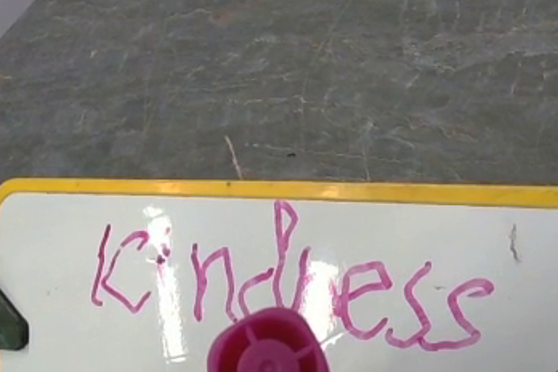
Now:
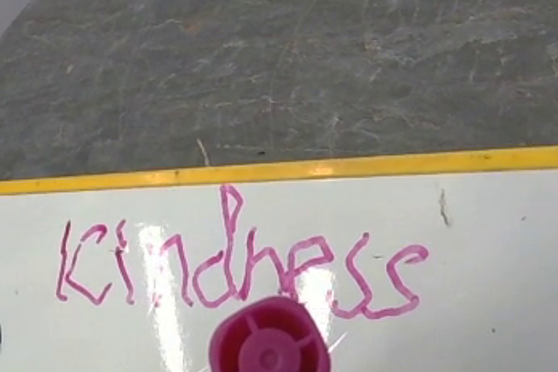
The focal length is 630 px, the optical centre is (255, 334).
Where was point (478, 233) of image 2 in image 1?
[549, 271]
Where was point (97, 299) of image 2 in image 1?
[134, 306]
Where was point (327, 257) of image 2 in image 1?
[385, 283]
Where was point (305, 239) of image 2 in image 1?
[362, 263]
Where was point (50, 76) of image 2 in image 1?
[72, 59]
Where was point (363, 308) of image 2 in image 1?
[419, 339]
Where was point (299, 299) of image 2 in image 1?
[351, 324]
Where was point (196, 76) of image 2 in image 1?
[225, 70]
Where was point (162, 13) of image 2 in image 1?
[191, 2]
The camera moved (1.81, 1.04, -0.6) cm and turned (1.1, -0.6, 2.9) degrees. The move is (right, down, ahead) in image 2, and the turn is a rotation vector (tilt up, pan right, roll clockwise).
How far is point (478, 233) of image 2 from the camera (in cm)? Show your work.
In image 1: (549, 271)
Lens distortion: small
Corrected for the turn = (549, 271) rotated by (-1.1, 0.6, -2.9) degrees = (553, 268)
Shift in x = 553 - 478 = 75 px
Pixels from centre = 553 - 255 = 298 px
Depth = (focal length × move right - pixels from centre × move ahead) / shift = (630 × 1.81 - 298 × (-0.6)) / 75 = (1140.3 - (-178.8)) / 75 = 1319.1 / 75 = 17.6 cm
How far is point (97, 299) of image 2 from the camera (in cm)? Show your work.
In image 1: (134, 306)
Lens distortion: small
Corrected for the turn = (134, 306) rotated by (-1.1, 0.6, -2.9) degrees = (140, 324)
Shift in x = 140 - 97 = 43 px
Pixels from centre = 140 - 255 = -115 px
Depth = (focal length × move right - pixels from centre × move ahead) / shift = (630 × 1.81 - (-115) × (-0.6)) / 43 = (1140.3 - 69) / 43 = 1071.3 / 43 = 24.9 cm
